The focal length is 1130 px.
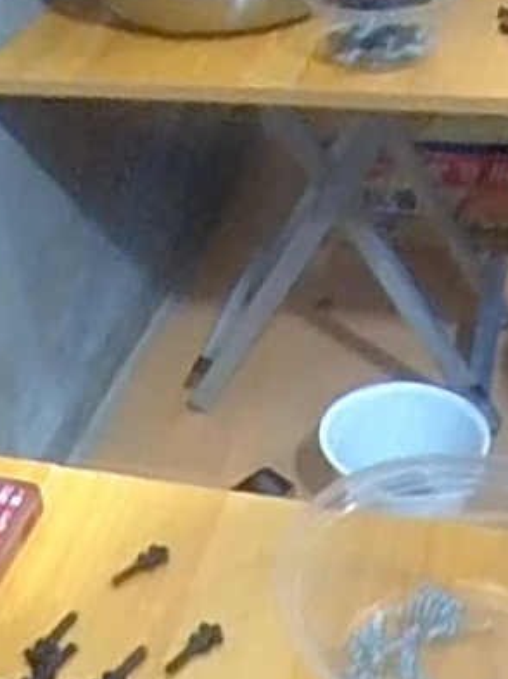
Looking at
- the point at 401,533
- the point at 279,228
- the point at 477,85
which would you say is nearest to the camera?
the point at 401,533

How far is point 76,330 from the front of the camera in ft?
4.387

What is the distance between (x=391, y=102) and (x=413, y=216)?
746 millimetres

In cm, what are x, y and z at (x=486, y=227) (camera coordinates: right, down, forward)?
(33.8, -16.4, 167.5)

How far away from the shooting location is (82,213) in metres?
1.365

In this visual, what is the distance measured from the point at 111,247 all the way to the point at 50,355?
0.201 meters

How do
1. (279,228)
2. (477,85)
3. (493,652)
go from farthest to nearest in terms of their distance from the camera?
(279,228) → (477,85) → (493,652)

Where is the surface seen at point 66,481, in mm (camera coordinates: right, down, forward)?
(-92, 70, 555)

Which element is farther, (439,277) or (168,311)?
(439,277)

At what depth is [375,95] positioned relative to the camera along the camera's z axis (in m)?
0.964

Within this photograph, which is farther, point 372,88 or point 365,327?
point 365,327

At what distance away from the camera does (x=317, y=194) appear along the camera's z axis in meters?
1.396

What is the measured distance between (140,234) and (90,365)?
7.60 inches

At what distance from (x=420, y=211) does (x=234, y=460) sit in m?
0.519

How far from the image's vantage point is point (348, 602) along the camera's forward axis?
0.487 metres

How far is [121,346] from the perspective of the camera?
1437 mm

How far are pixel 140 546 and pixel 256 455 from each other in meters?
0.901

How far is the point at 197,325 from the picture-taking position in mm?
1569

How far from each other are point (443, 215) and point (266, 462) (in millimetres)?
489

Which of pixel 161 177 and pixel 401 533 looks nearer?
pixel 401 533

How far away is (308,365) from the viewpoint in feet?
4.742

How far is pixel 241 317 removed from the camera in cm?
153.3

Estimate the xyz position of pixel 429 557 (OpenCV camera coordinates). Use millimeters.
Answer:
(76, 95, 499)
